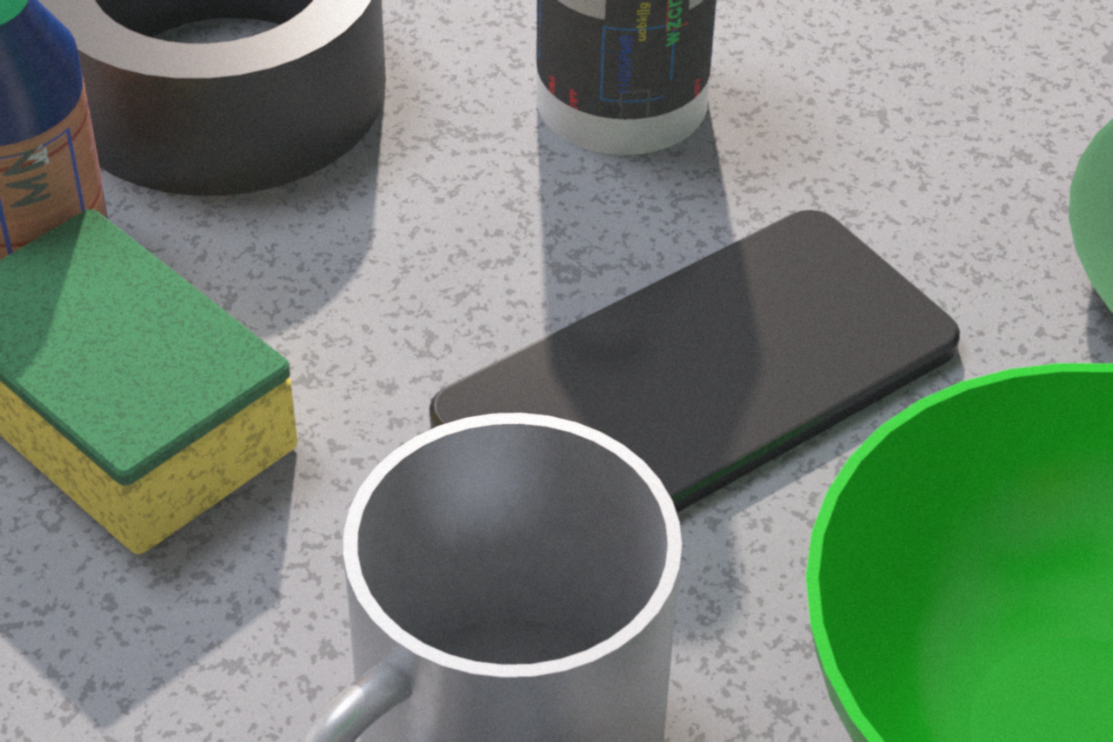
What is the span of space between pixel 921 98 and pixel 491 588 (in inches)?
10.42

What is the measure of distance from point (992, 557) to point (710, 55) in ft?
0.693

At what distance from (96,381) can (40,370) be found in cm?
1.6

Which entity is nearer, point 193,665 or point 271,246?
point 193,665

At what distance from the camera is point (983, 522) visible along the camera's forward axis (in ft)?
1.908

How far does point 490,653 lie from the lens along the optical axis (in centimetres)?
57.3

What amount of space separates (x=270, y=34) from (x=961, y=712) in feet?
0.972

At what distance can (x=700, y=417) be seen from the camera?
62.6cm

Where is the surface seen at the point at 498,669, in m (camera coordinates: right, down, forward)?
(-0.013, 0.065, 0.475)

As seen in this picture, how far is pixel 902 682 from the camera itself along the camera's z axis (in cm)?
55.8

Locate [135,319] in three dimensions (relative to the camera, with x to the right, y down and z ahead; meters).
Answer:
(-0.117, -0.014, 0.611)

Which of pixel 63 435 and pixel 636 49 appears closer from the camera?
pixel 63 435

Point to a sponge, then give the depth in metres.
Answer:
(133,382), 0.595 metres

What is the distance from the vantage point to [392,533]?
1.739 feet

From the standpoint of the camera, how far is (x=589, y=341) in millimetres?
646

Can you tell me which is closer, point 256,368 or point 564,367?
point 256,368

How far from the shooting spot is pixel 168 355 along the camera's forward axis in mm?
602

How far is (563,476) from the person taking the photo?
0.535 meters
